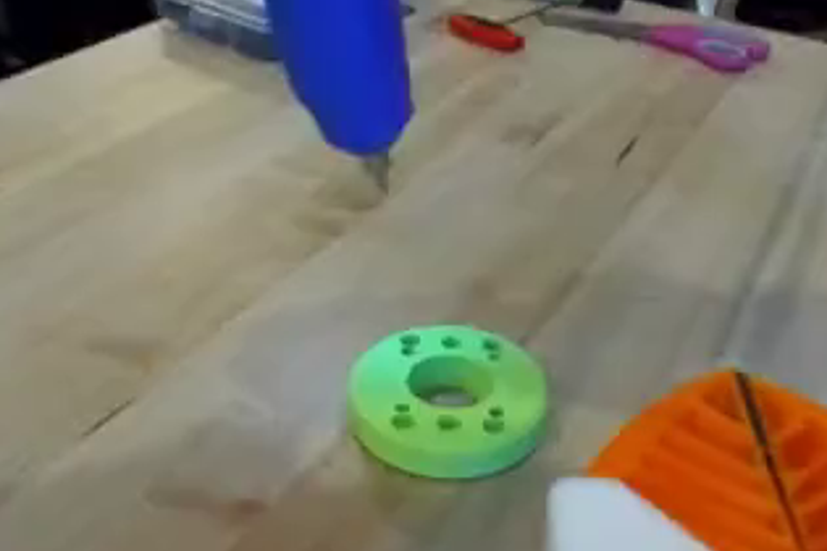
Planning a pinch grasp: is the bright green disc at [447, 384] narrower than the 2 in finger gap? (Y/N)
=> N
